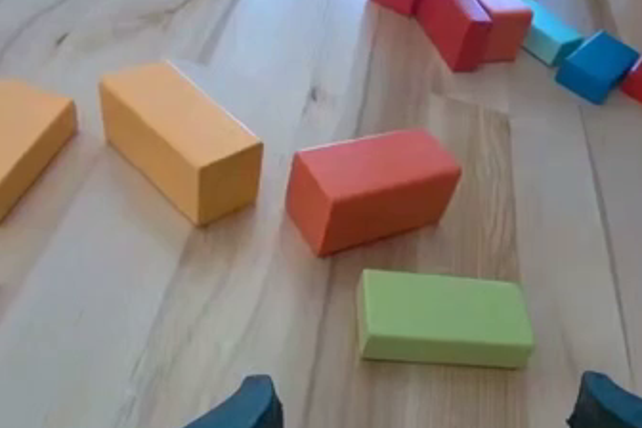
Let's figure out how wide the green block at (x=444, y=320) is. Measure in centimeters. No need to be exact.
3 cm
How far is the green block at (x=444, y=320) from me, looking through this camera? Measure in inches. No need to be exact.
8 in
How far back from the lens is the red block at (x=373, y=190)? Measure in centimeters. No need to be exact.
22 cm
